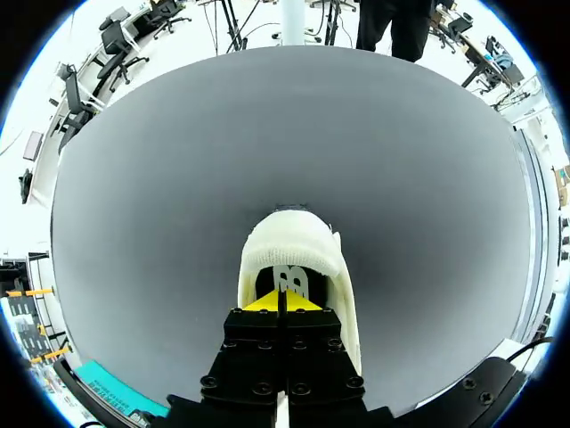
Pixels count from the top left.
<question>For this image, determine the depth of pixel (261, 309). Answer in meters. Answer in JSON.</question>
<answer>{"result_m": 0.085}</answer>
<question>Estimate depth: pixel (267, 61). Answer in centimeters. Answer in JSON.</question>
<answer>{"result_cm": 22.3}</answer>
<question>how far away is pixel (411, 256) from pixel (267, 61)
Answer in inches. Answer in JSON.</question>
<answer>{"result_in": 13.7}</answer>
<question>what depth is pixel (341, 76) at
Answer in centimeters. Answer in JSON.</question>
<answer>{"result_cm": 21.3}</answer>
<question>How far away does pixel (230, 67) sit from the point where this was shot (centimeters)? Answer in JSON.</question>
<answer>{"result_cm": 22.6}</answer>
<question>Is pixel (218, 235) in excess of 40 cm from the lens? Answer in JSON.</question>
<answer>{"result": false}</answer>
